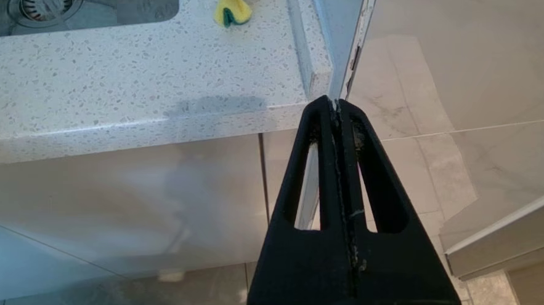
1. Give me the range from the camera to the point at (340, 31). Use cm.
24.6 centimeters
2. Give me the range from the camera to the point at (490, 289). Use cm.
107.3 centimeters
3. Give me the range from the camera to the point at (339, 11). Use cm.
24.2 centimeters
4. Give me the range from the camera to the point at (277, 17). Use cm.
35.2 centimeters
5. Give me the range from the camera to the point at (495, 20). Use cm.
21.7 centimeters
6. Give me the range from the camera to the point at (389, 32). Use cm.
21.6 centimeters
